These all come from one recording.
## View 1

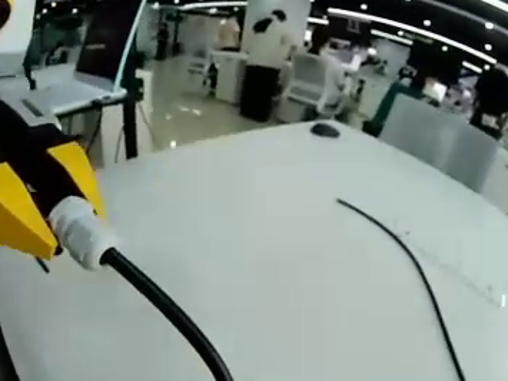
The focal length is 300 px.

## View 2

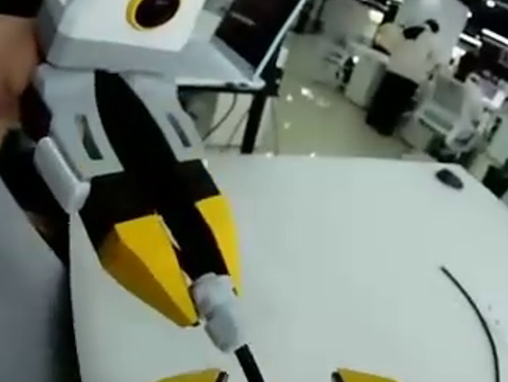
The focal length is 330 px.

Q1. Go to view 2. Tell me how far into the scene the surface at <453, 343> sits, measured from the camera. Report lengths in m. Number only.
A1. 0.371

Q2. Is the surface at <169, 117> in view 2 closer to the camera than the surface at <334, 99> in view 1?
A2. Yes.

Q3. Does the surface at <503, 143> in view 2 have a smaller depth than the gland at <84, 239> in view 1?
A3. No.

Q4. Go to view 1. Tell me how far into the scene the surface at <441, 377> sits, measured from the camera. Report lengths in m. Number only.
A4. 0.252

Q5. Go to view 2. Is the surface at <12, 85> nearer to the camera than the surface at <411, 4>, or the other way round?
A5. surface at <12, 85>

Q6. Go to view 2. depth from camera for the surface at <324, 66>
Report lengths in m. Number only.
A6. 4.626

